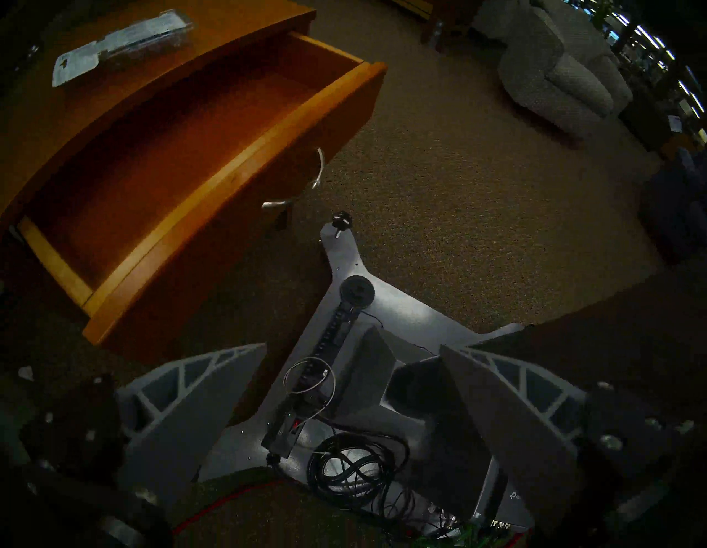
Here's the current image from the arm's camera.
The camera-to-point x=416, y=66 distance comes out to 5 feet.
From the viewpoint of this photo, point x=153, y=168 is 1 foot away.
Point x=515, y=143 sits 5 feet from the camera.
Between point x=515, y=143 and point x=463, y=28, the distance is 4 feet.
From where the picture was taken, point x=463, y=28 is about 6 feet away.
